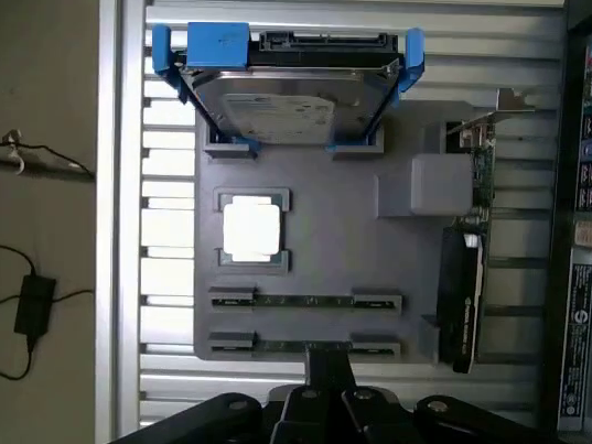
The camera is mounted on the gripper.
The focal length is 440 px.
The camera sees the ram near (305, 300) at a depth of 0.34 meters.
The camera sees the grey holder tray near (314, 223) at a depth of 0.34 meters.
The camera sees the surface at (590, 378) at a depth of 0.32 meters.
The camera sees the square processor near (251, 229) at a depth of 0.33 meters.
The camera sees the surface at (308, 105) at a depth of 0.23 meters.
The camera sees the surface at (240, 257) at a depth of 0.33 meters.
